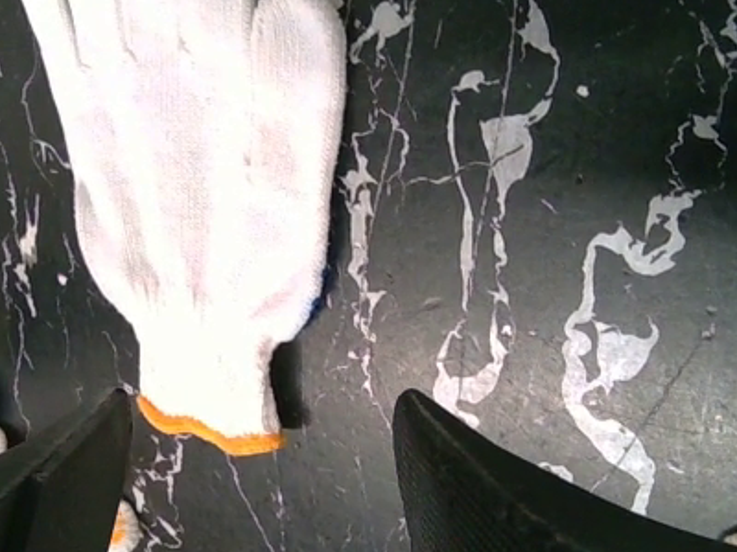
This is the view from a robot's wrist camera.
> The cream glove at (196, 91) sits toward which compass direction, west or east, if this photo was taken with the camera level and looking south?
east
> Turning the camera which way, right or left, would fail to move the cream glove toward the centre of the frame?
right
